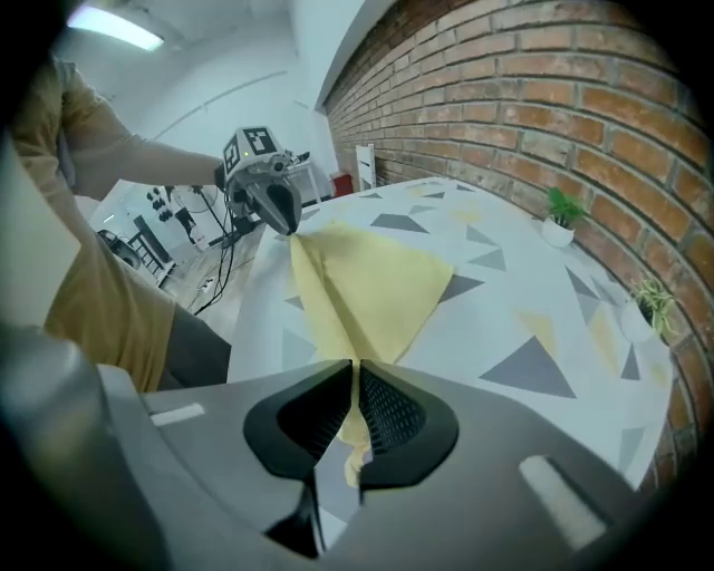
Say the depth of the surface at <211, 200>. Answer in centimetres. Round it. 191
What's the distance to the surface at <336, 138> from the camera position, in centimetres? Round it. 175
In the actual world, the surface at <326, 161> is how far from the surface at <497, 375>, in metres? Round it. 2.85
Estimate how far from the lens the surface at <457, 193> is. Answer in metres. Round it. 0.39
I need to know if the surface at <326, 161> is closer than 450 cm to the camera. yep
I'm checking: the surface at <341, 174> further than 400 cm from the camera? nope
